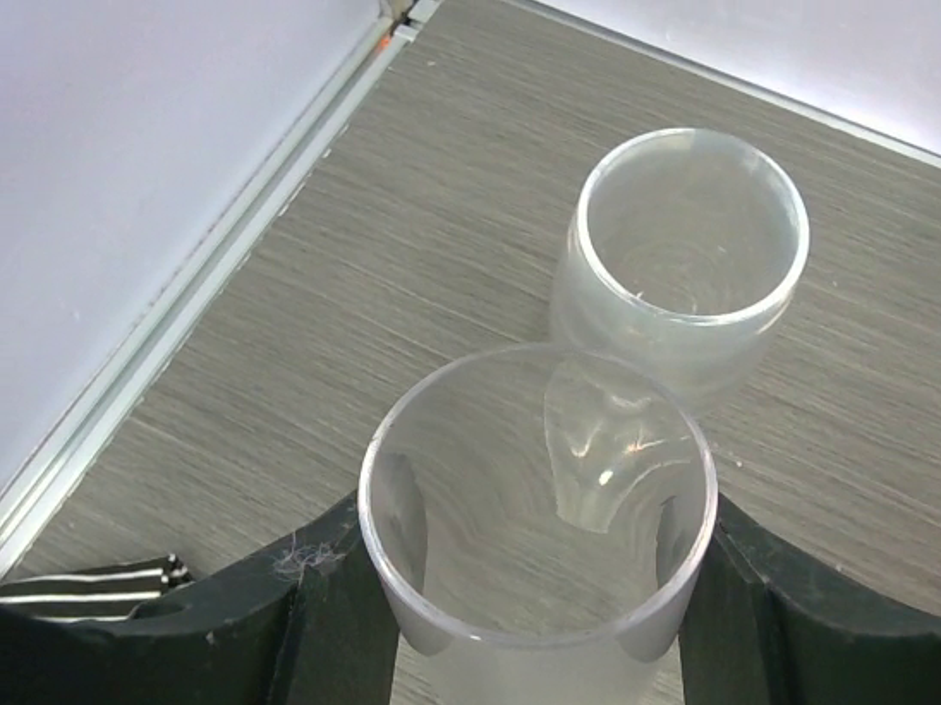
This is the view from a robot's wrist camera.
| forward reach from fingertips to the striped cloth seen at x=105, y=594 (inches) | 1.5 |
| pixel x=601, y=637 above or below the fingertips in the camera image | below |
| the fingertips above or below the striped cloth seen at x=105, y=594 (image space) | above |
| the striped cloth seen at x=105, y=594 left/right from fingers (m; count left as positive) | 0.186 |
